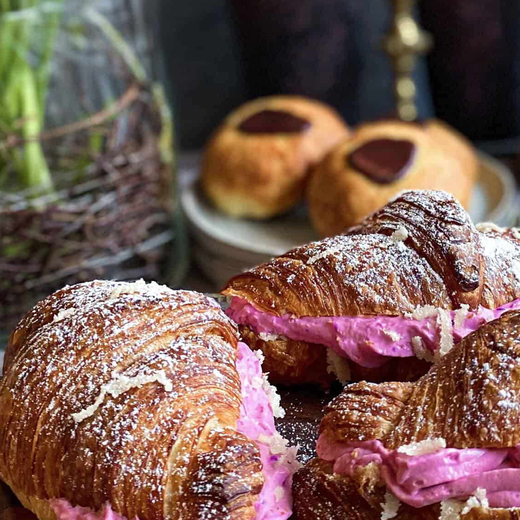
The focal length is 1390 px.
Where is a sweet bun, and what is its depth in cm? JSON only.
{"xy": [386, 171], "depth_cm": 61.5}
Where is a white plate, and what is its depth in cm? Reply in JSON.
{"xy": [294, 226], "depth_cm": 66.4}
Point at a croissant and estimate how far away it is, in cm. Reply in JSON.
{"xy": [394, 289], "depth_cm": 46.0}
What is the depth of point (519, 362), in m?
0.401
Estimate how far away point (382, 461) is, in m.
0.402
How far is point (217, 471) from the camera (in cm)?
39.2
